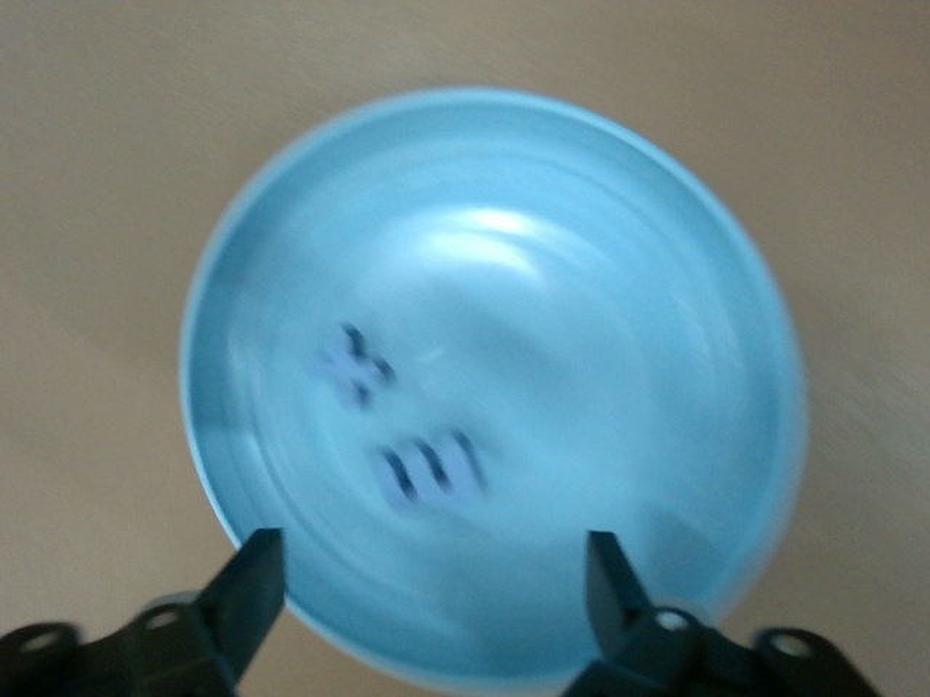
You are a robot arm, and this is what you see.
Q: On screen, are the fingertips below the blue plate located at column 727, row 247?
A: Yes.
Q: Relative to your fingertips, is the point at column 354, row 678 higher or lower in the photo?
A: Lower.
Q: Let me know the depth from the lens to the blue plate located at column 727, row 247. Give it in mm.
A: Around 159 millimetres.
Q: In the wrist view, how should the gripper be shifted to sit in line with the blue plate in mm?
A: Right by 83 millimetres and up by 93 millimetres.
